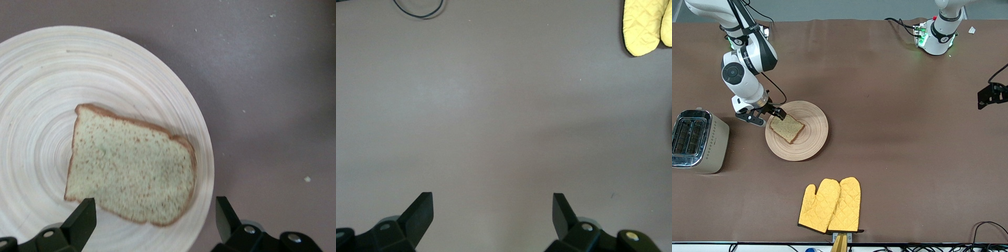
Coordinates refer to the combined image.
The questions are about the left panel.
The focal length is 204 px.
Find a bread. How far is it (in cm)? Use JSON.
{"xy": [131, 166], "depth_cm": 20.4}
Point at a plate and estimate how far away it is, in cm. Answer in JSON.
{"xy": [42, 73], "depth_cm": 20.5}
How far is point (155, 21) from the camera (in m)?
0.226
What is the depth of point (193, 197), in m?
0.213
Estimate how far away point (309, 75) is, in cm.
22.3
